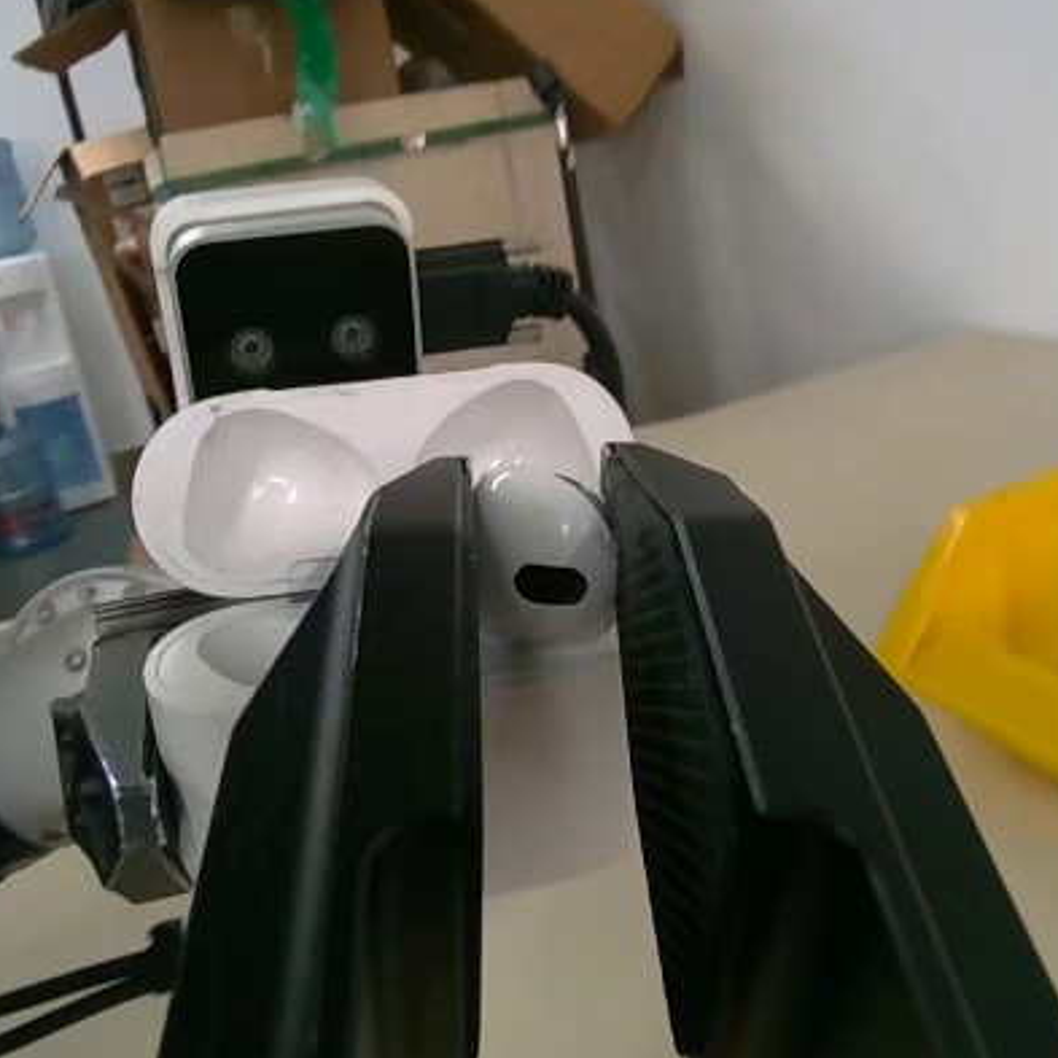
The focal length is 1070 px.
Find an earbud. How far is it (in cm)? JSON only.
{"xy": [539, 555], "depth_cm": 9.2}
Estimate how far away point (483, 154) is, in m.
1.129
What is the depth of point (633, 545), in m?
0.086
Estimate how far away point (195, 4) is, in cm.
105.2
